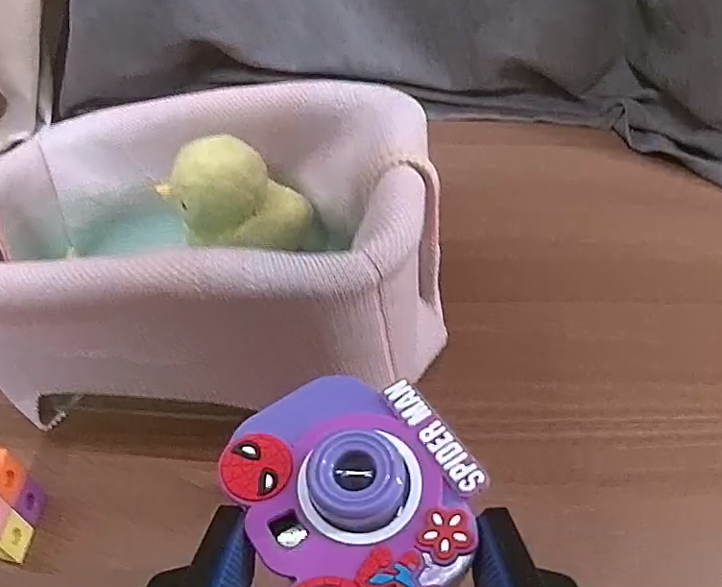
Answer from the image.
Operator: At which pixel can you see a pink fabric basket, and how far away, in millimeters? Not visible? Then just say "unknown".
Robot: (187, 313), 200 mm
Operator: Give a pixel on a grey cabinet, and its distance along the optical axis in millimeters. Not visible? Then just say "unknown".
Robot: unknown
